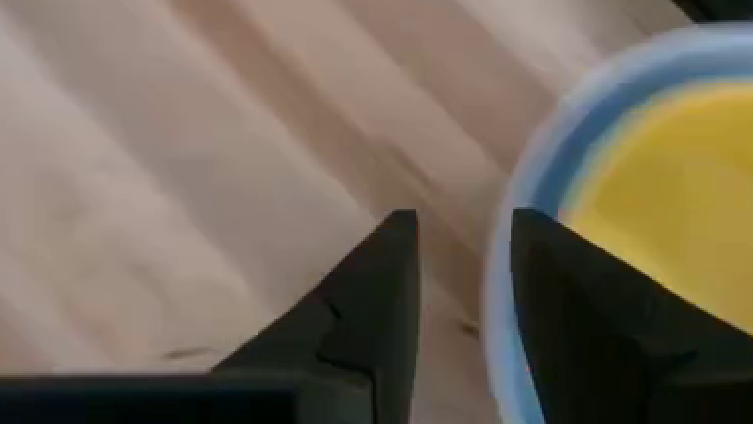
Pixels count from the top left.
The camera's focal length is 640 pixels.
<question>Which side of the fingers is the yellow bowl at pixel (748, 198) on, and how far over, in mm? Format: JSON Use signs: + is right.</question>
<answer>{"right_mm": 102}</answer>
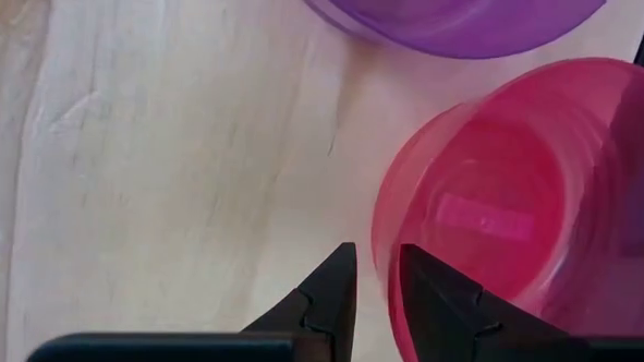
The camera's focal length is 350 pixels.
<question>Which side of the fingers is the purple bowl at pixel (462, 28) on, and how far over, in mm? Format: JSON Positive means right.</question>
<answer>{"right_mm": 32}</answer>
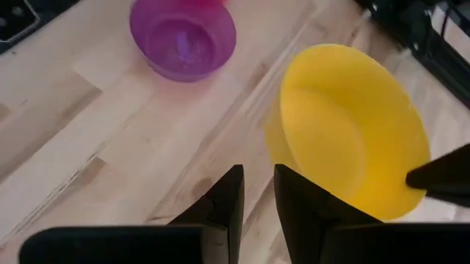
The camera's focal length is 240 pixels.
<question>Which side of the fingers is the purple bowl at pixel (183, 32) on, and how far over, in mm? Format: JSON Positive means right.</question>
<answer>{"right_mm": -85}</answer>
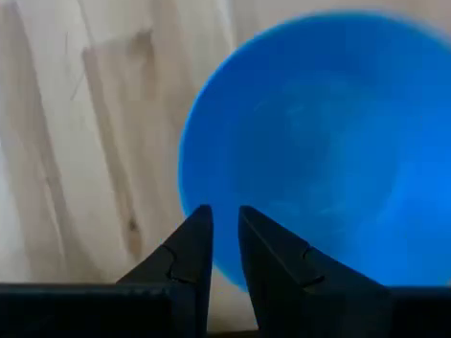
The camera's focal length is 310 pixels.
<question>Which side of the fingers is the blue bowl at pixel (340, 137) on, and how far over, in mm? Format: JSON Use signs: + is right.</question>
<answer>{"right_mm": 65}</answer>
